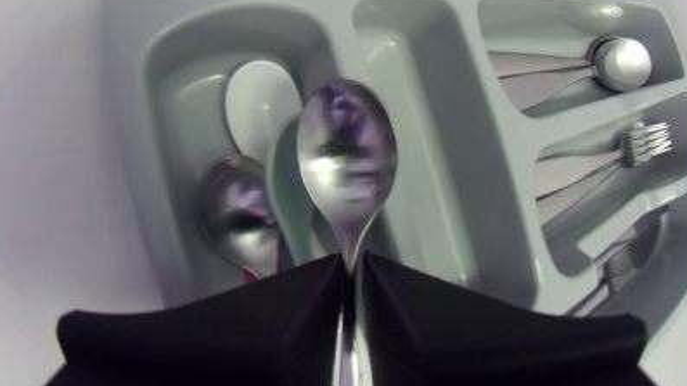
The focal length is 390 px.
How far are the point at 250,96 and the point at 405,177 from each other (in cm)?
6.7

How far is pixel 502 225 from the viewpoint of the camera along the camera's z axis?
137 millimetres

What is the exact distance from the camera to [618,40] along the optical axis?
0.712ft

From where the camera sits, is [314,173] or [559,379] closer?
[559,379]

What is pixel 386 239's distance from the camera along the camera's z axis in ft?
0.378

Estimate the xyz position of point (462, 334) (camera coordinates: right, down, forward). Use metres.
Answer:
(0.016, 0.019, 0.049)

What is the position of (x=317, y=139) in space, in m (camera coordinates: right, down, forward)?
(-0.007, -0.014, 0.103)

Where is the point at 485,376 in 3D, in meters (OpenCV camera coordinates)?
(0.015, 0.021, 0.038)

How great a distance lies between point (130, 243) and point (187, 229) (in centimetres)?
2.2

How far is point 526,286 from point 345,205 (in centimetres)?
8.0

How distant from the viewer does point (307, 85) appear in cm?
13.1

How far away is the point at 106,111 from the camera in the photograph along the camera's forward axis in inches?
4.81

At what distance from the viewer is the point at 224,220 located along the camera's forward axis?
12.4 centimetres

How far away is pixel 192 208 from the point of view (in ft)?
0.419

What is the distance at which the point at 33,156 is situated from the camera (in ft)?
0.361

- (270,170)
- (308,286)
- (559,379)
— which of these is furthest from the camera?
(270,170)

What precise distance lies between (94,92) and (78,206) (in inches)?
1.65

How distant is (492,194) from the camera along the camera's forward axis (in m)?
0.138

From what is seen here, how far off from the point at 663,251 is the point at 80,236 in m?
0.358

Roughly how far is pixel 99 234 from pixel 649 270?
319 mm

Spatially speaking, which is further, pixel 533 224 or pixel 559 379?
pixel 533 224

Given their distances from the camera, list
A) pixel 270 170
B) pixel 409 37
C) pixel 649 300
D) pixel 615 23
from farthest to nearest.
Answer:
1. pixel 615 23
2. pixel 649 300
3. pixel 409 37
4. pixel 270 170

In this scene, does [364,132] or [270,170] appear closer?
[364,132]
